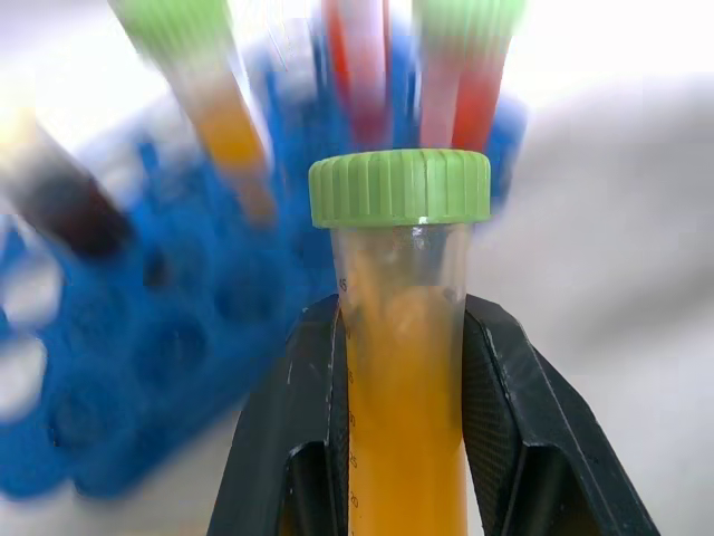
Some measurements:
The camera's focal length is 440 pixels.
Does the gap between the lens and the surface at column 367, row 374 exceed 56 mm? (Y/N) Y.
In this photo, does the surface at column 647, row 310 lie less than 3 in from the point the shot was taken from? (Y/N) N.
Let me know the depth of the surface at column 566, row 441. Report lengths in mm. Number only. 58
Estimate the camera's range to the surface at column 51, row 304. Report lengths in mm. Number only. 184
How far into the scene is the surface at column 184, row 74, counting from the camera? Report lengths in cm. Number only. 13.6
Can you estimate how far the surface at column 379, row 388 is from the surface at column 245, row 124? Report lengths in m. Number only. 0.119
